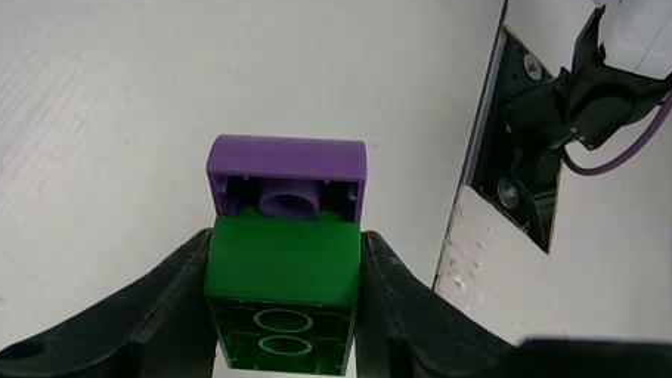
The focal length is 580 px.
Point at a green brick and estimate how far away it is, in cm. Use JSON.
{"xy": [282, 278], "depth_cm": 11.6}
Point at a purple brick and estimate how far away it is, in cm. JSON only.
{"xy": [282, 176], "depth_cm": 11.1}
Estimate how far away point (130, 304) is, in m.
0.094
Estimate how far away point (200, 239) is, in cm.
13.4
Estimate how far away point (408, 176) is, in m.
0.463
